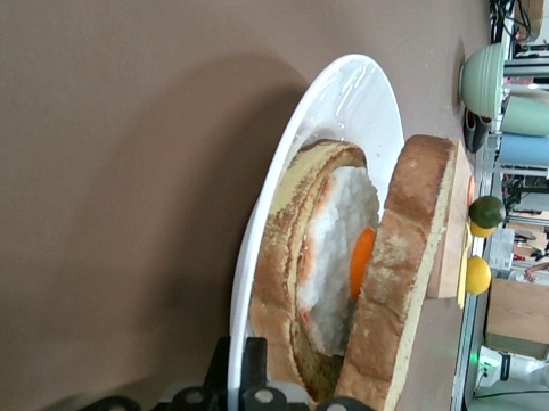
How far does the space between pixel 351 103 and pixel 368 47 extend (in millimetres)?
114

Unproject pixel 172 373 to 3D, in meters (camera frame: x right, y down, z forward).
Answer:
(-0.037, 0.060, 0.158)

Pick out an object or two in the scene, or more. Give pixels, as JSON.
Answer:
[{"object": "orange yolk", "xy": [360, 262]}]

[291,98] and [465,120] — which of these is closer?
[291,98]

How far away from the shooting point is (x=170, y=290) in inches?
6.00

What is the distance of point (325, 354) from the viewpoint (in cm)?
18.9

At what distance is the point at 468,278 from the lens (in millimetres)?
933

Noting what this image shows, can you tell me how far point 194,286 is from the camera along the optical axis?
0.16 m

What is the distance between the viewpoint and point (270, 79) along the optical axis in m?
0.20

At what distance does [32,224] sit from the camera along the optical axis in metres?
0.10

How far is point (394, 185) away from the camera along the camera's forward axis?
170 mm

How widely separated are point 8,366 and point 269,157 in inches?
5.12

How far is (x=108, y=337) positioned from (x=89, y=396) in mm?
17

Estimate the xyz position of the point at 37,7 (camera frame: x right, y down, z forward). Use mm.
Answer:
(-55, -46, 100)

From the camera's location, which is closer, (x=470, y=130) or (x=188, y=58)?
(x=188, y=58)

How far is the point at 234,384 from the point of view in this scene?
0.13m

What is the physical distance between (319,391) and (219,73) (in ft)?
0.45

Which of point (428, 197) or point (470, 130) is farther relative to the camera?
point (470, 130)
